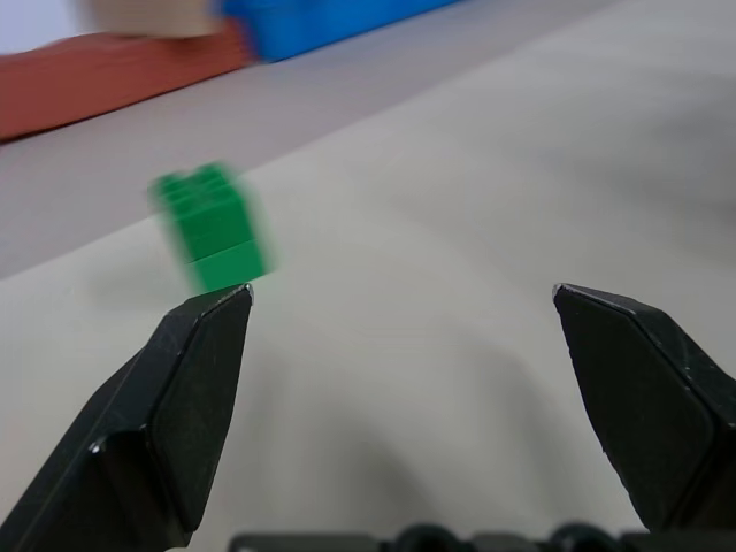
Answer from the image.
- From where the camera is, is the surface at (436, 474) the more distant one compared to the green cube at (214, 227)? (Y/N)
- N.
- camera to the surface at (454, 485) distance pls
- 11.2 centimeters.
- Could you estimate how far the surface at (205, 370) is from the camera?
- 7.4 centimeters.
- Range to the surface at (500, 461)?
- 11.2 centimeters.
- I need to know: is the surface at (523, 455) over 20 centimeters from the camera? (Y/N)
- N.
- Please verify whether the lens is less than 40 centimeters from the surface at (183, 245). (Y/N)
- Y.
